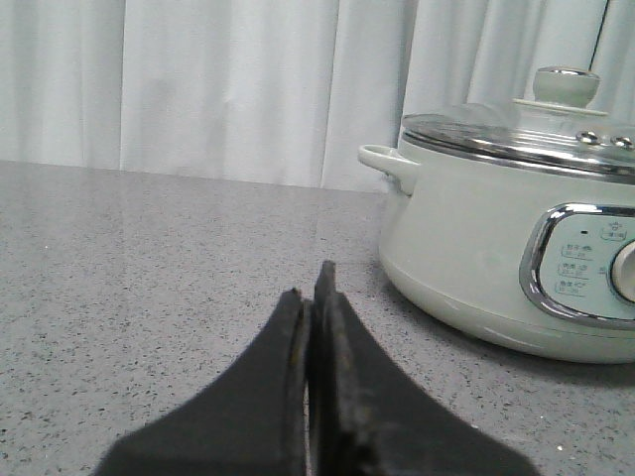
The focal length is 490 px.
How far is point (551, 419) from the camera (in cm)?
27.5
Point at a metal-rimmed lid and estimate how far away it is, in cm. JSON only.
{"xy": [568, 148], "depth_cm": 29.7}
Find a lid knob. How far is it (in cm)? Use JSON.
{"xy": [570, 86], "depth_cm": 36.5}
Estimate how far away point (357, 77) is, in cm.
73.8
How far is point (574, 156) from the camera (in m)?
0.288
